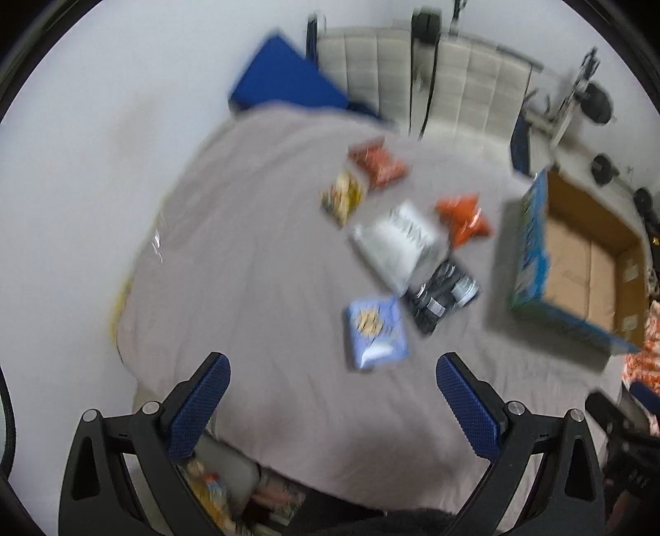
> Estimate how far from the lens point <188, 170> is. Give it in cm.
roughly 51.8 cm
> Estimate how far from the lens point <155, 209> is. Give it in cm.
roughly 47.9 cm
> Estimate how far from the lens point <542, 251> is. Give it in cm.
roughly 27.9 cm
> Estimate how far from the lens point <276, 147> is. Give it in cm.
roughly 50.6 cm
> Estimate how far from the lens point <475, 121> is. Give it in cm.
roughly 80.0 cm
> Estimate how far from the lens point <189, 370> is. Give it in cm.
roughly 37.5 cm
